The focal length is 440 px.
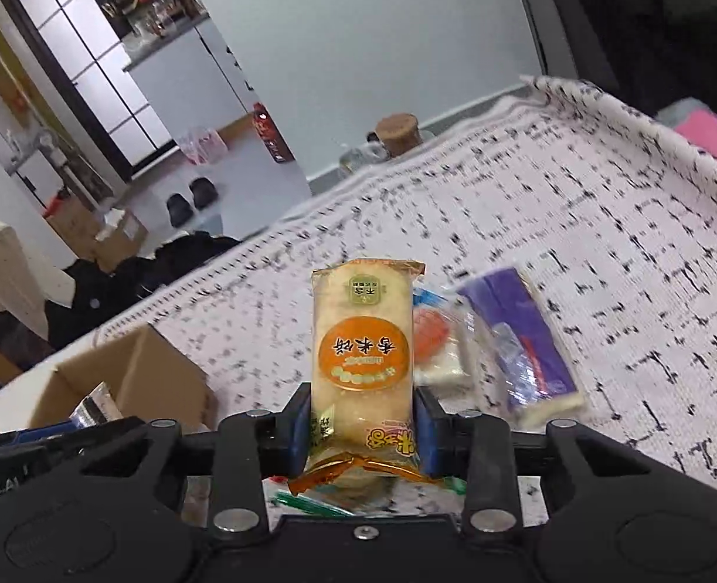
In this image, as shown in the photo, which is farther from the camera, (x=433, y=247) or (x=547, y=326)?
(x=433, y=247)

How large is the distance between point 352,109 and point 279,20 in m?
0.388

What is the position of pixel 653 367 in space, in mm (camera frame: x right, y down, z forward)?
(172, 45, 211)

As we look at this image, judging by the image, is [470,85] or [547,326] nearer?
[547,326]

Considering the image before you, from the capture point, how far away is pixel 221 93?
2333 mm

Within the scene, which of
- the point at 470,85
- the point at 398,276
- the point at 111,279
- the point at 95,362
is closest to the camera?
the point at 398,276

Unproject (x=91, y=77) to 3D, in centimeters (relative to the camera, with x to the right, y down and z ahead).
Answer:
(-195.6, -154.8, 247.5)

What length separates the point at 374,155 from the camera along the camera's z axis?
1.312 metres

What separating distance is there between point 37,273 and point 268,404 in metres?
1.014

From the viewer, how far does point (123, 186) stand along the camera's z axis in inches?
117.21

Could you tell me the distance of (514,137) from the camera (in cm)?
41.6

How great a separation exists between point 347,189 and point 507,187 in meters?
0.195

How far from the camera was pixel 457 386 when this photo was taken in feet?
0.895

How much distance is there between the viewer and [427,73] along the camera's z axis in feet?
4.290

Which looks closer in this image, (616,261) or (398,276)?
(398,276)

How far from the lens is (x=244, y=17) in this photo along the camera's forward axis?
111.8 cm

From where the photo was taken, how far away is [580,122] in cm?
38.0

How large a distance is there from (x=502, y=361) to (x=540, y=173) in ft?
0.698

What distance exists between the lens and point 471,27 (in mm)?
1208

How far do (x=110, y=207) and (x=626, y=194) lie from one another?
3266 millimetres

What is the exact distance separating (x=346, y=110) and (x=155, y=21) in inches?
68.78

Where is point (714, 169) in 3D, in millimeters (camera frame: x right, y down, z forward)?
(242, -83, 216)

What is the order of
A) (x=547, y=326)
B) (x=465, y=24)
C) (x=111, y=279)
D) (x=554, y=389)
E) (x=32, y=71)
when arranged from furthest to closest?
(x=32, y=71) → (x=111, y=279) → (x=465, y=24) → (x=547, y=326) → (x=554, y=389)
